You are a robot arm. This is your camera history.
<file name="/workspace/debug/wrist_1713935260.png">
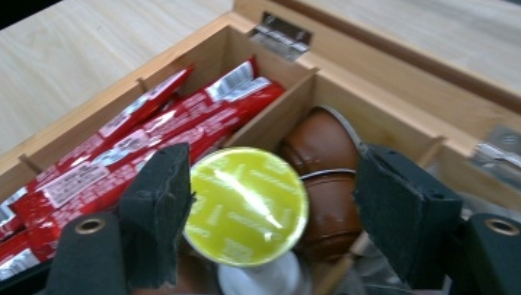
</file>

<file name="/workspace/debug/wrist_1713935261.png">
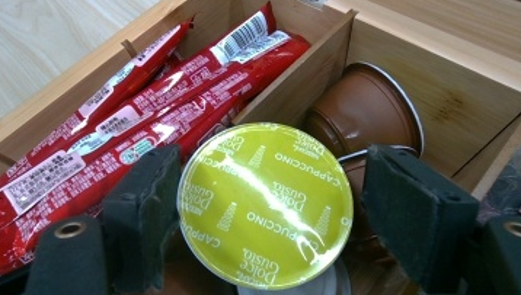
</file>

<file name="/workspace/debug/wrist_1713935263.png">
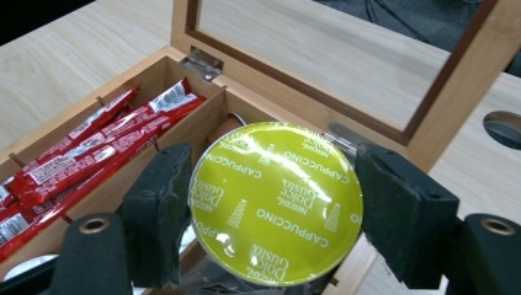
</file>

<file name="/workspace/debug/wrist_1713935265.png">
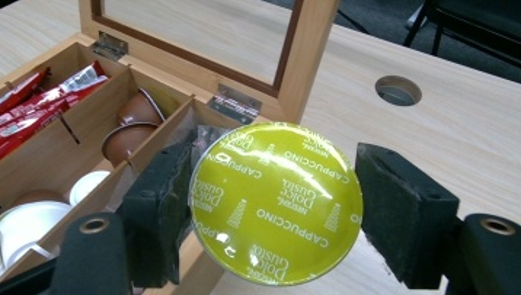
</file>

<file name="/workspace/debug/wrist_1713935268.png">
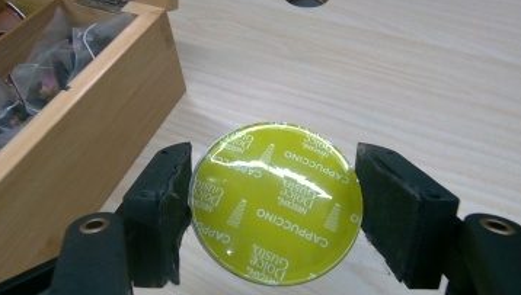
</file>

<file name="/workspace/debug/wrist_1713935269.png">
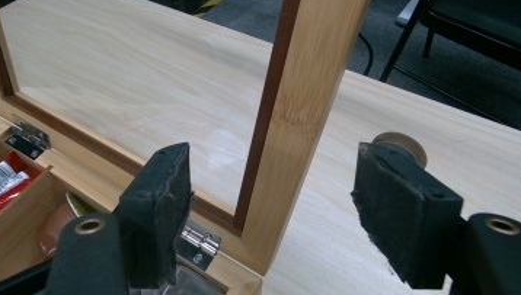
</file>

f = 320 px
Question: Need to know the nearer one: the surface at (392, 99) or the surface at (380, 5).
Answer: surface at (392, 99)

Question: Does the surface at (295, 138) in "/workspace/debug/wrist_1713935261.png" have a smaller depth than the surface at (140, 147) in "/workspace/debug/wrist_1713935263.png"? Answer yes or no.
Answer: Yes.

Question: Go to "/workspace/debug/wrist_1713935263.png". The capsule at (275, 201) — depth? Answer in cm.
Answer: 8.4

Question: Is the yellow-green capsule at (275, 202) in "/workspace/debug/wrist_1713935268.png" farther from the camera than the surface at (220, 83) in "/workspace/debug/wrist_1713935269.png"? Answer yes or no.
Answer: No.

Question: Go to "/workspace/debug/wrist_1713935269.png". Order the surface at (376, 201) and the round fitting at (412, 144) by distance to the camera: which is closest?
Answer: surface at (376, 201)

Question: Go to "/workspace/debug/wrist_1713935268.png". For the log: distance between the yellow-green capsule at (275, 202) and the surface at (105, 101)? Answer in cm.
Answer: 13.3

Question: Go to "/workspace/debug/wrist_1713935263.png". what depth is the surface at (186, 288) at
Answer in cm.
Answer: 18.0

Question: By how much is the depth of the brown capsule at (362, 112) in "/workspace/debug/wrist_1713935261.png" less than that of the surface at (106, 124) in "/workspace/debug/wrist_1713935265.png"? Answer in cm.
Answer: 13.5

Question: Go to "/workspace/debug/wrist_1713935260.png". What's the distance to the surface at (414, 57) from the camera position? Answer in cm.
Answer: 15.2

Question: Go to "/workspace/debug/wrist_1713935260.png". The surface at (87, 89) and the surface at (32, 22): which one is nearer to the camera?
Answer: surface at (87, 89)

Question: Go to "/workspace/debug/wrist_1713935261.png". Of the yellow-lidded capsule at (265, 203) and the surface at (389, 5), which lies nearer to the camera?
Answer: yellow-lidded capsule at (265, 203)

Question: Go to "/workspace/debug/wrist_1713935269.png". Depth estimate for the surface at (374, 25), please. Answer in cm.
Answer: 142.7

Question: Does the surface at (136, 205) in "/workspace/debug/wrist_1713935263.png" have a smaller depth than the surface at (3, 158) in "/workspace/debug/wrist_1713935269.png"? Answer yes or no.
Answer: Yes.

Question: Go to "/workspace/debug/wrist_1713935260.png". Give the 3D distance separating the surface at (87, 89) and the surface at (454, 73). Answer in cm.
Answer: 27.8

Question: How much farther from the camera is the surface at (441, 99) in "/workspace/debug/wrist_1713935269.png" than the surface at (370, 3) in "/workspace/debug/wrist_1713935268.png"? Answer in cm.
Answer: 84.9

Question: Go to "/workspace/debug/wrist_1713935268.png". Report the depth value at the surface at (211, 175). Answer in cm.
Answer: 8.8

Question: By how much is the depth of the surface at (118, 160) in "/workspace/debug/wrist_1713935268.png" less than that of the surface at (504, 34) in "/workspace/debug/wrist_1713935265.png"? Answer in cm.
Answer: 60.8

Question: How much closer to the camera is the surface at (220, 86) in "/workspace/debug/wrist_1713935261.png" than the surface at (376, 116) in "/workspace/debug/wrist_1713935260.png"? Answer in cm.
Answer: 3.3

